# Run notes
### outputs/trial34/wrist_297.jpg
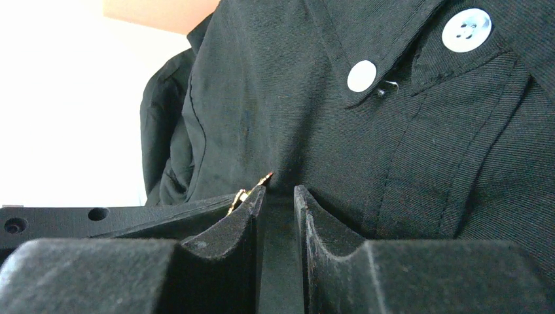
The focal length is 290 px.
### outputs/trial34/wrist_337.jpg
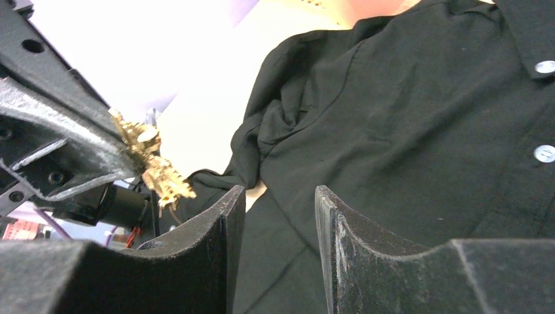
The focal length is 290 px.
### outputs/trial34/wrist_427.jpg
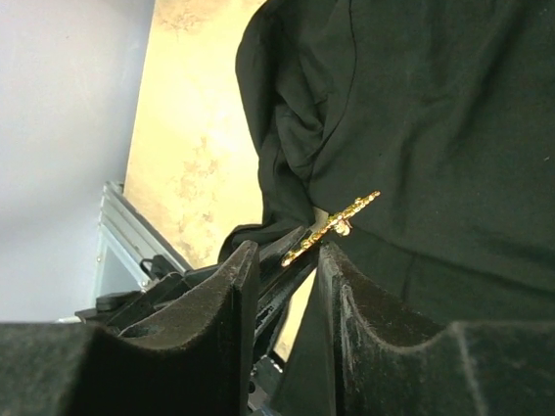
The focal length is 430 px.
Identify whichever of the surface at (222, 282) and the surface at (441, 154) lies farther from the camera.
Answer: surface at (441, 154)
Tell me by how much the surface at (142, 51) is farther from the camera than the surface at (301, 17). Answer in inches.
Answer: 10.3
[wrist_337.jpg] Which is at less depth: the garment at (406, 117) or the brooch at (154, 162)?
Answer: brooch
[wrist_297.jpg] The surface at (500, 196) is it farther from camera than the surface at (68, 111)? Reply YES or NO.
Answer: NO
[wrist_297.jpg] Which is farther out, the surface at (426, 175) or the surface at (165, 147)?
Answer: surface at (165, 147)
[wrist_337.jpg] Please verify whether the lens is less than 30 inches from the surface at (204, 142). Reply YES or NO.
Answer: YES
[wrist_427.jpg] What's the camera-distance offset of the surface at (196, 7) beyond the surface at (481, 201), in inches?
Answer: 9.2
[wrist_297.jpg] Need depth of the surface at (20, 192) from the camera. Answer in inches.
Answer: 24.1
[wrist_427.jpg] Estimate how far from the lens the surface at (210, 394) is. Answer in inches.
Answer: 2.6
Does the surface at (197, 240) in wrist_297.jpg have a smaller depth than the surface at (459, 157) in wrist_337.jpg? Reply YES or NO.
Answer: YES
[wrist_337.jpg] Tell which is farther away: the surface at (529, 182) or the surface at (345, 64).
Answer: surface at (345, 64)
